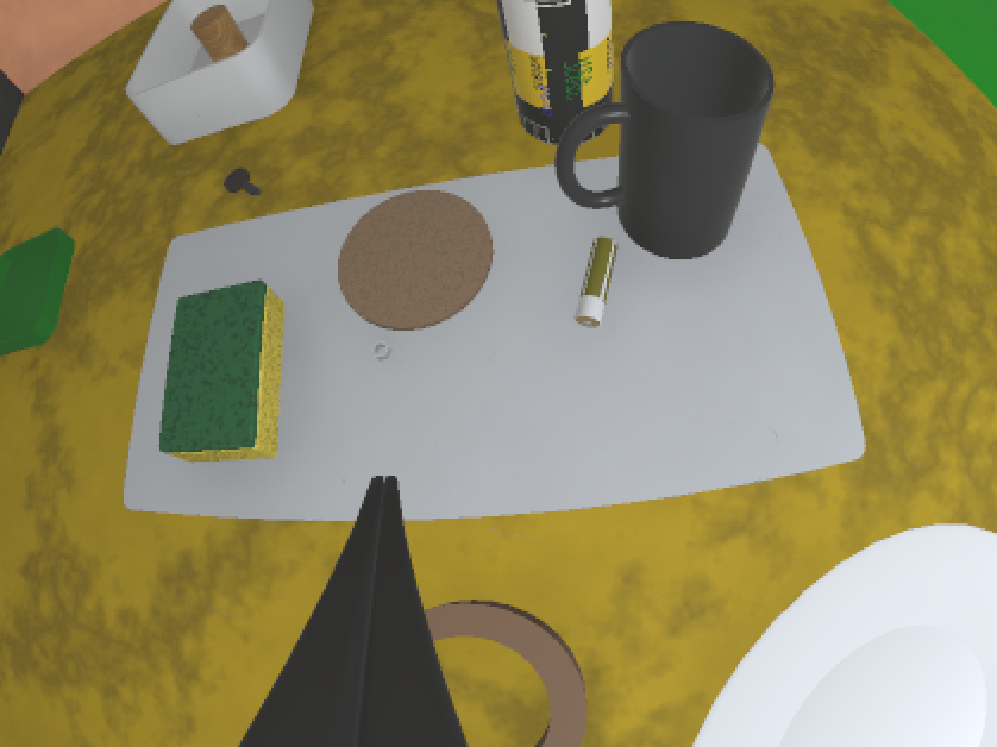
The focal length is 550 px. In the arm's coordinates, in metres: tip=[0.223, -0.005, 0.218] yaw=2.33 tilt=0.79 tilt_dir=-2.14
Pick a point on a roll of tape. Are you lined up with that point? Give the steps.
Roll of tape: at (557, 679)
Spot straight below the gripper: (496, 533)
Offset right in the image ≈ 0.028 m
Offset up in the image ≈ -0.071 m
Image right, in the arm's axes = (cos(yaw), sin(yaw)) = (cos(2.33), sin(2.33)) = (-0.688, 0.725)
Image up, in the arm's axes = (-sin(yaw), cos(yaw)) = (-0.725, -0.688)
Move = offset right · image right + offset up · image up = 0.028 · (-0.688, 0.725) + (-0.071) · (-0.725, -0.688) = (0.032, 0.069) m
Target = tip + move = (0.223, -0.005) + (0.032, 0.069) = (0.255, 0.064) m
Length of the move = √(0.032² + 0.069²) = 0.076 m
Lined up (within 0.02 m)? 0.076 ≥ 0.02, so no
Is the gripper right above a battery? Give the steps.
Battery: at (596, 281)
Spot straight below the gripper: (496, 533)
Offset right in the image ≈ 0.065 m
Offset up in the image ≈ 0.123 m
Image right, in the arm's axes = (cos(yaw), sin(yaw)) = (cos(2.33), sin(2.33)) = (-0.688, 0.725)
Image up, in the arm's axes = (-sin(yaw), cos(yaw)) = (-0.725, -0.688)
Move = offset right · image right + offset up · image up = 0.065 · (-0.688, 0.725) + 0.123 · (-0.725, -0.688) = (-0.134, -0.037) m
Target = tip + move = (0.223, -0.005) + (-0.134, -0.037) = (0.089, -0.042) m
Length of the move = √((-0.134)² + (-0.037)²) = 0.139 m
Lined up (within 0.02 m)? 0.139 ≥ 0.02, so no
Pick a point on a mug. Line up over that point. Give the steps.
Mug: at (672, 148)
Spot straight below the gripper: (496, 533)
Offset right in the image ≈ 0.103 m
Offset up in the image ≈ 0.143 m
Image right, in the arm's axes = (cos(yaw), sin(yaw)) = (cos(2.33), sin(2.33)) = (-0.688, 0.725)
Image up, in the arm's axes = (-sin(yaw), cos(yaw)) = (-0.725, -0.688)
Move = offset right · image right + offset up · image up = 0.103 · (-0.688, 0.725) + 0.143 · (-0.725, -0.688) = (-0.175, -0.024) m
Target = tip + move = (0.223, -0.005) + (-0.175, -0.024) = (0.048, -0.029) m
Length of the move = √((-0.175)² + (-0.024)²) = 0.177 m
Already lined up (within 0.02 m)? 0.177 ≥ 0.02, so no
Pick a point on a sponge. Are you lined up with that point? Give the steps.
Sponge: at (224, 374)
Spot straight below the gripper: (496, 533)
Offset right in the image ≈ -0.144 m
Offset up in the image ≈ 0.087 m
Image right, in the arm's axes = (cos(yaw), sin(yaw)) = (cos(2.33), sin(2.33)) = (-0.688, 0.725)
Image up, in the arm's axes = (-sin(yaw), cos(yaw)) = (-0.725, -0.688)
Move = offset right · image right + offset up · image up = -0.144 · (-0.688, 0.725) + 0.087 · (-0.725, -0.688) = (0.036, -0.164) m
Target = tip + move = (0.223, -0.005) + (0.036, -0.164) = (0.259, -0.169) m
Length of the move = √(0.036² + (-0.164)²) = 0.168 m
Lined up (within 0.02 m)? 0.168 ≥ 0.02, so no
